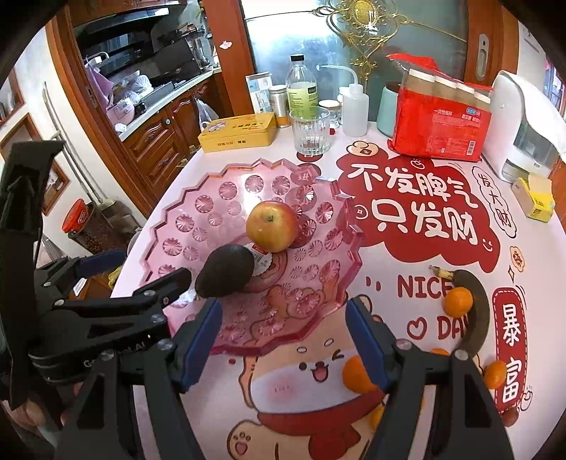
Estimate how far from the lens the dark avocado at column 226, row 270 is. Around 24.0 cm
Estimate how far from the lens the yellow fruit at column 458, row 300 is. Around 19.1 cm
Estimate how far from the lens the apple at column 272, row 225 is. Around 26.2 cm
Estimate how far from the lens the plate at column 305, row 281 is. Around 25.1 cm
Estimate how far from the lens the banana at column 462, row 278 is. Around 21.5 cm
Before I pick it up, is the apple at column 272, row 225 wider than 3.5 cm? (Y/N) Y
